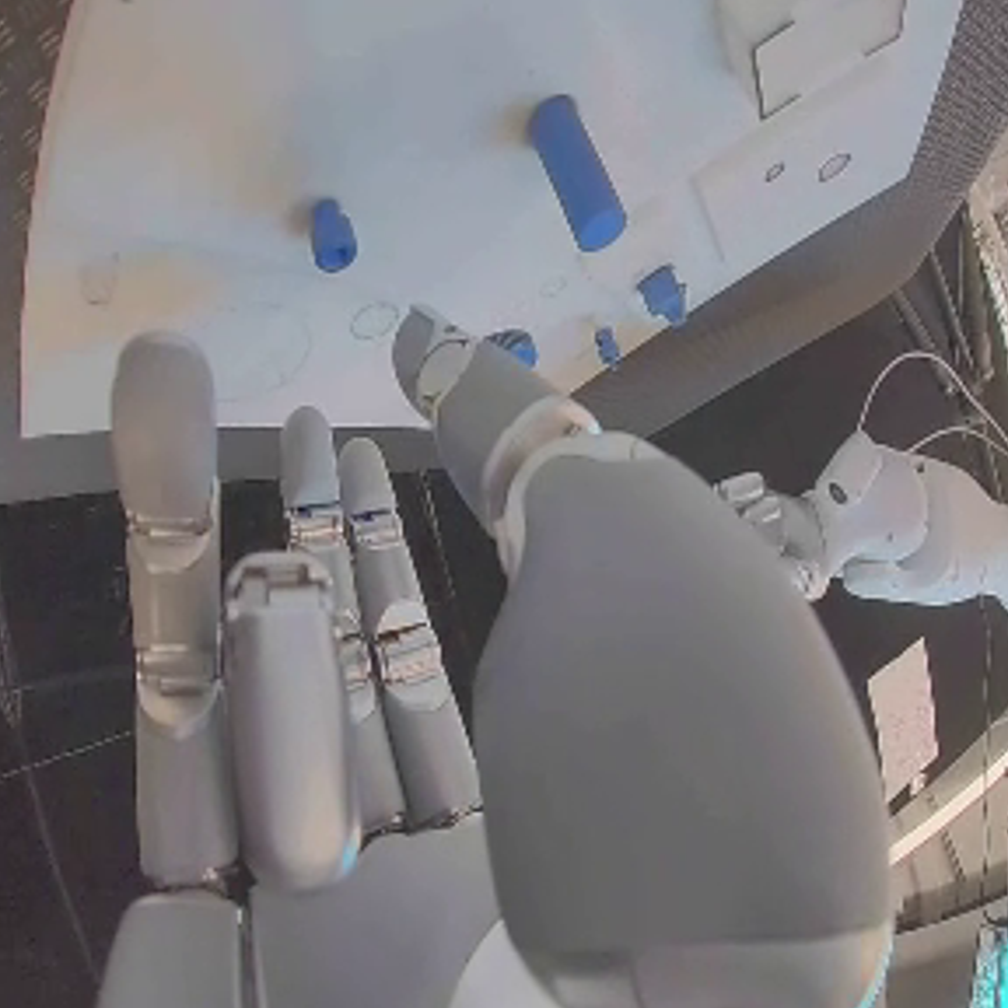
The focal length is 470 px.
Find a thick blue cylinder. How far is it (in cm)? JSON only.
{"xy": [596, 215], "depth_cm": 11.7}
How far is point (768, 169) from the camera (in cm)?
19.1
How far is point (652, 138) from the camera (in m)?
0.16
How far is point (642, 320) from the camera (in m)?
0.33
